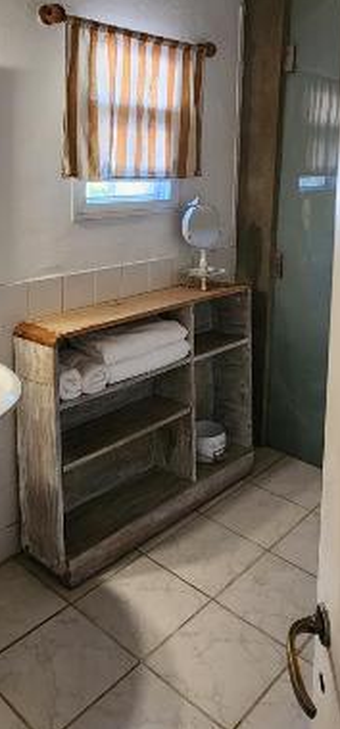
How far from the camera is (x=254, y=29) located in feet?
7.50

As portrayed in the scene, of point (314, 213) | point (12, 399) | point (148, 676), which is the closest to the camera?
point (12, 399)

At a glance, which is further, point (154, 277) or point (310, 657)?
point (154, 277)

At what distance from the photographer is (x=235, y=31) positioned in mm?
2306

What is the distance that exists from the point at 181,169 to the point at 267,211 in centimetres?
50

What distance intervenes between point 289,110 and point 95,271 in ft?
3.77

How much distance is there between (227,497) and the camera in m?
2.60

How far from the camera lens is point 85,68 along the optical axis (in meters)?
1.82

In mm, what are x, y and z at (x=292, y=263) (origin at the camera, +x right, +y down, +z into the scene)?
(571, -477, 2526)

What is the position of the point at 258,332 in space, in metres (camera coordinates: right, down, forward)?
(0.44, -0.18, 2.77)

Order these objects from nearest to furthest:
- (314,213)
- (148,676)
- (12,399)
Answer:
(12,399)
(148,676)
(314,213)

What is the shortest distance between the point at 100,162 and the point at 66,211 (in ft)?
0.73

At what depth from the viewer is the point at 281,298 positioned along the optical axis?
2621 millimetres

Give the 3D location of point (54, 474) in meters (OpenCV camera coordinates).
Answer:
(-0.36, 0.32, 1.98)

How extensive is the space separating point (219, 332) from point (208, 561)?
3.22ft

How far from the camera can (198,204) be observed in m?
2.36

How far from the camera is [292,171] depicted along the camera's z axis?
2.39 meters

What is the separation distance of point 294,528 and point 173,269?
1152mm

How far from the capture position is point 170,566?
2.20 metres

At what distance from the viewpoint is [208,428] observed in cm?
273

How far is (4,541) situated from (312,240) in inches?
65.6

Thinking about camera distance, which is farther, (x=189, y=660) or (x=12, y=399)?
(x=189, y=660)
